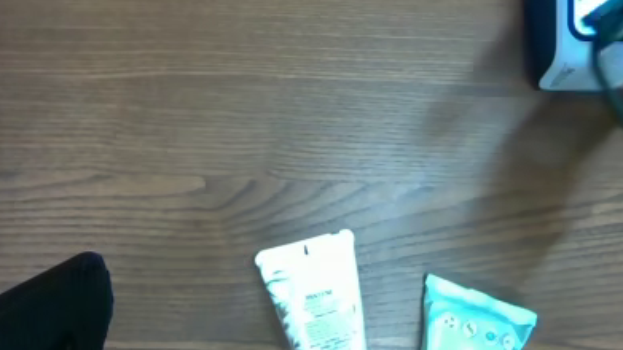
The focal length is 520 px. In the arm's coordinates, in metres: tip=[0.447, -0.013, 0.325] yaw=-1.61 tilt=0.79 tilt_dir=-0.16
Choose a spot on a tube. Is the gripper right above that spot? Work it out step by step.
Tube: pixel (309, 268)
Spot straight below the gripper: (317, 276)
Offset right in the image: about -0.006 m
Offset up in the image: about 0.006 m
Image right, in the arm's axes = (cos(yaw), sin(yaw)) = (cos(-1.61), sin(-1.61)) = (-0.039, -0.999)
Image up, in the arm's axes = (-sin(yaw), cos(yaw)) = (0.999, -0.039)
Move = offset right * image right + offset up * image up = -0.006 * (-0.039, -0.999) + 0.006 * (0.999, -0.039) = (0.006, 0.006) m
New position = tip + move = (0.447, -0.013) + (0.006, 0.006) = (0.453, -0.007) m
Distance to move = sqrt(0.006^2 + 0.006^2) = 0.008 m
Lined up (within 0.02 m)? 0.008 < 0.02, so yes
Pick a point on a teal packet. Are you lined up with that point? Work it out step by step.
Teal packet: pixel (478, 328)
Spot straight below the gripper: (317, 276)
Offset right in the image: about 0.122 m
Offset up in the image: about -0.036 m
Image right, in the arm's axes = (cos(yaw), sin(yaw)) = (cos(-1.61), sin(-1.61)) = (-0.039, -0.999)
Image up, in the arm's axes = (-sin(yaw), cos(yaw)) = (0.999, -0.039)
Move = offset right * image right + offset up * image up = 0.122 * (-0.039, -0.999) + (-0.036) * (0.999, -0.039) = (-0.041, -0.120) m
New position = tip + move = (0.447, -0.013) + (-0.041, -0.120) = (0.406, -0.133) m
Distance to move = sqrt((-0.041)^2 + (-0.120)^2) = 0.127 m
Lined up (within 0.02 m)? 0.127 >= 0.02, so no
